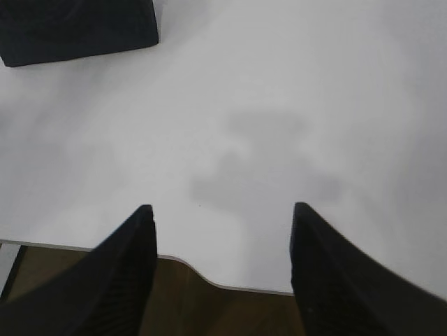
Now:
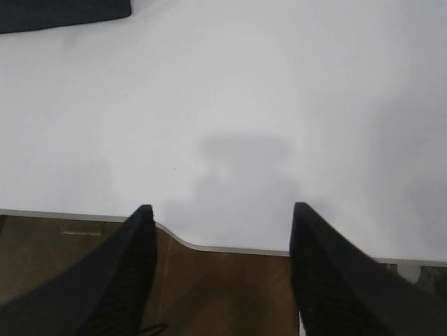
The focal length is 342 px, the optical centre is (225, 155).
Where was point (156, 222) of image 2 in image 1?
[181, 260]
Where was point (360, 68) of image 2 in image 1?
[386, 100]
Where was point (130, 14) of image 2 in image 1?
[157, 42]
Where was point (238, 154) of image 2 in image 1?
[260, 191]
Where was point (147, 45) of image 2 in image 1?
[174, 75]
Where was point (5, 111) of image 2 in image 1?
[41, 142]
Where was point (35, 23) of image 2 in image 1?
[67, 53]
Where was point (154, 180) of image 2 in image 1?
[179, 216]
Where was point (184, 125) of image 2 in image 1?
[208, 159]
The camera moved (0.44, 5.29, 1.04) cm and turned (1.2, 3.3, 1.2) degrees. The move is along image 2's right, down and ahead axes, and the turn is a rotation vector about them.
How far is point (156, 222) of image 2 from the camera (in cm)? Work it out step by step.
Same point in image 1: (181, 260)
Lens distortion: small
Without the rotation = (181, 260) rotated by (-1.2, -3.3, -1.2) degrees = (163, 270)
Parallax in y = 270 - 222 = 48 px
Pixels from centre = 270 - 155 = 115 px
Depth = (focal length * move down - pixels from centre * move ahead) / parallax = (342 * 5.29 - 115 * 1.04) / 48 = (1809.18 - 119.6) / 48 = 1689.58 / 48 = 35.2 cm
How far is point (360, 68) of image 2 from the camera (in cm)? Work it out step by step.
Same point in image 1: (386, 100)
Lens distortion: small
Without the rotation = (386, 100) rotated by (-1.2, -3.3, -1.2) degrees = (361, 106)
Parallax in y = 106 - 68 = 38 px
Pixels from centre = 106 - 155 = -49 px
Depth = (focal length * move down - pixels from centre * move ahead) / parallax = (342 * 5.29 - (-49) * 1.04) / 38 = (1809.18 - (-50.96)) / 38 = 1860.14 / 38 = 49.0 cm
